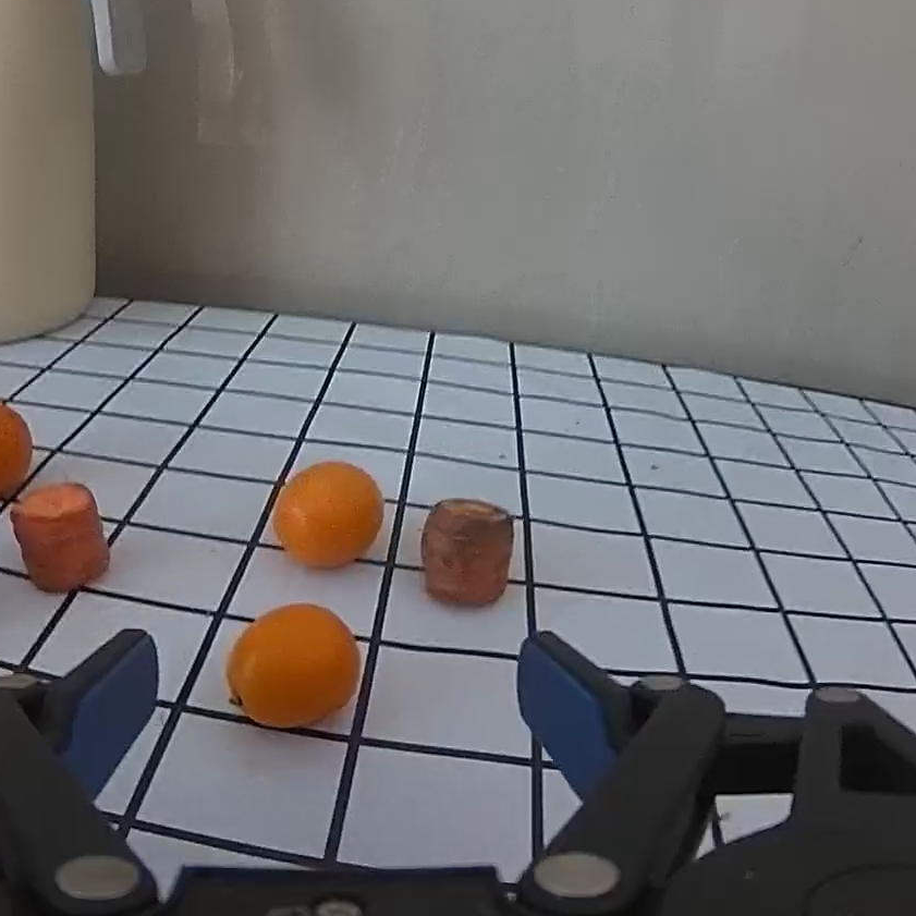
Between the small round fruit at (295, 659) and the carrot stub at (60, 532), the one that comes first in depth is the small round fruit.
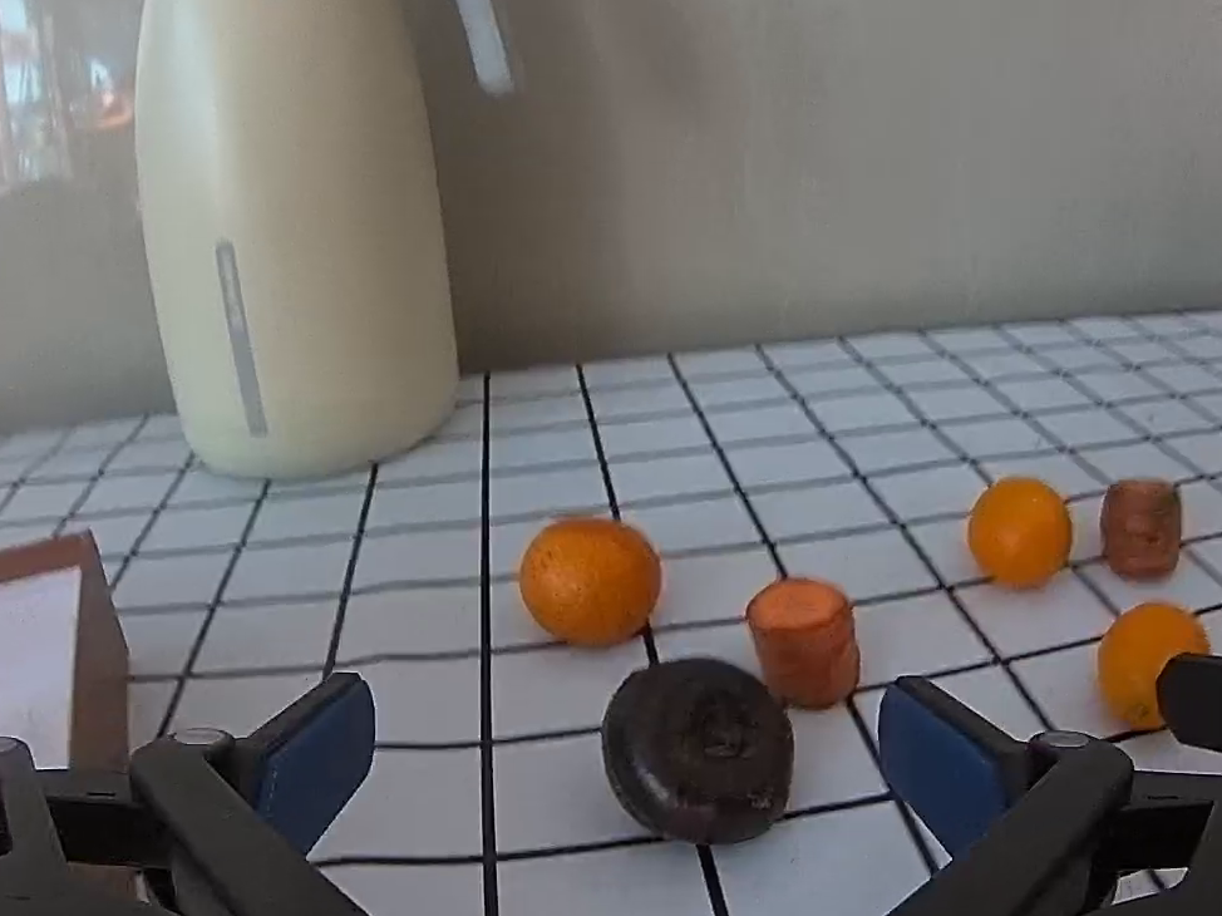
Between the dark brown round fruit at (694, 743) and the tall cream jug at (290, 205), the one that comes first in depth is the dark brown round fruit.
